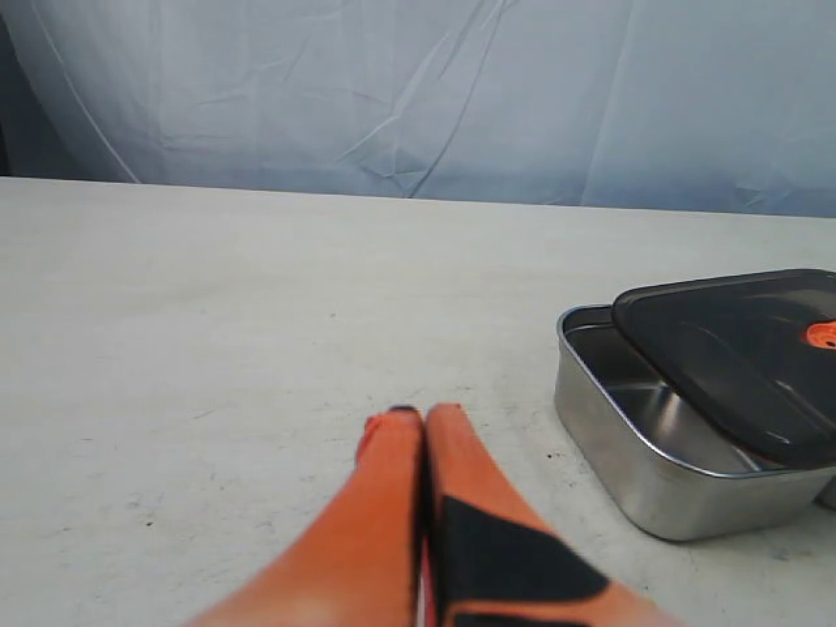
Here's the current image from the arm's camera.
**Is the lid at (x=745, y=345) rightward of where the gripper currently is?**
yes

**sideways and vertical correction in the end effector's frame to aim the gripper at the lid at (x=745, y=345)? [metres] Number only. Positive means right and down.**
[0.185, 0.090]

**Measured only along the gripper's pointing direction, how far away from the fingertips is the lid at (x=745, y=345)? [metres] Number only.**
0.232

